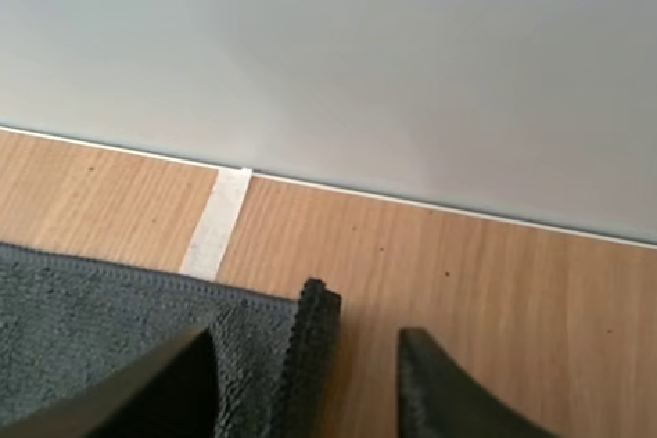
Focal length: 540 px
The overall length of the short white tape strip @ (218, 221) works out to 36 mm.
